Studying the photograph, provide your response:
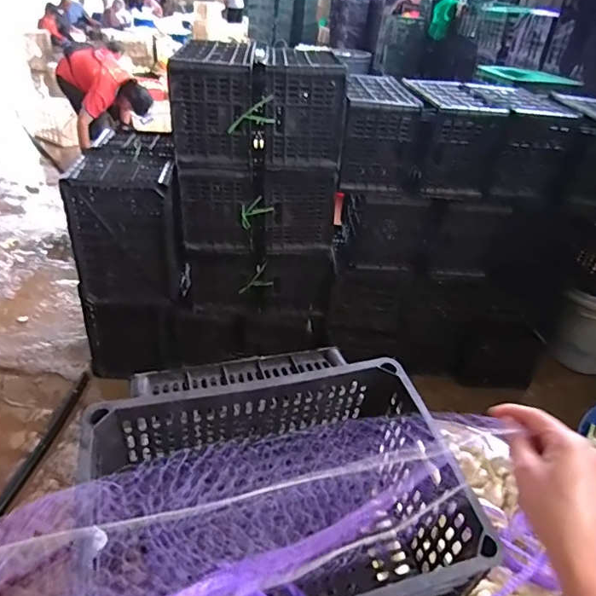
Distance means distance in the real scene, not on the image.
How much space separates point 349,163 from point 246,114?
340 mm

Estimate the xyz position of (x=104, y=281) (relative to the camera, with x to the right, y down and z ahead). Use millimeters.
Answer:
(-635, -54, 1556)

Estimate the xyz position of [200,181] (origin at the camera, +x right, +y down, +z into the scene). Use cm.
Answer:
(-29.4, -35.4, 142.7)

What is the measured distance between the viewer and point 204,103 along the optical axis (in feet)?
4.263

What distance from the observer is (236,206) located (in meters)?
1.461

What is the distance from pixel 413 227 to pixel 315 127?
49.4 cm

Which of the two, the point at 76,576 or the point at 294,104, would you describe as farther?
the point at 294,104

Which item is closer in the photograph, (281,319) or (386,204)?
(386,204)

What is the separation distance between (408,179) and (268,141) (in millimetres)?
481

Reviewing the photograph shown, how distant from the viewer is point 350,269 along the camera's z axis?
1.659 metres

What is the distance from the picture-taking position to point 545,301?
1778 mm

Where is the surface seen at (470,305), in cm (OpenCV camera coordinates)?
(67.6, 2.9, 185.6)

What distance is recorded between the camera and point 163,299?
1.680 metres

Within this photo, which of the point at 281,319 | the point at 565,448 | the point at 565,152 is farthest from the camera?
the point at 281,319

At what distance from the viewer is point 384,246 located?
1629mm

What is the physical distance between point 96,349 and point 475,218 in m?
1.453

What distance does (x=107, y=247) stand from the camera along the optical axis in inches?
58.09

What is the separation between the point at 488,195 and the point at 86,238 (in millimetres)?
1292

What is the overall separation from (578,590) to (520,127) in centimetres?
145.0

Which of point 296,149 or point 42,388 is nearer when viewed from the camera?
point 296,149

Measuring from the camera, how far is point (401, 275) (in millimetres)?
1689

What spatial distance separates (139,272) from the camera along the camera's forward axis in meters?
1.573

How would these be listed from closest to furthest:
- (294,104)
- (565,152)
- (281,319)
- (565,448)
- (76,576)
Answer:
1. (76,576)
2. (565,448)
3. (294,104)
4. (565,152)
5. (281,319)
